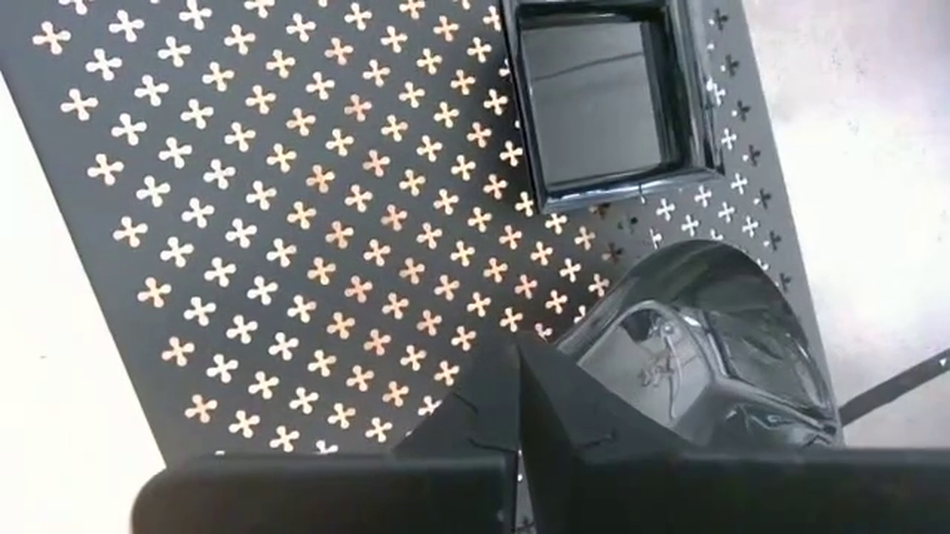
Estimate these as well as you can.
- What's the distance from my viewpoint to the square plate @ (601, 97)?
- about 149 millimeters
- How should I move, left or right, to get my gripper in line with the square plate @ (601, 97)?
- right
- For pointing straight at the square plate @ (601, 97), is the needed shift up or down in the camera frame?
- up
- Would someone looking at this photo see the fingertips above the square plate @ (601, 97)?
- no
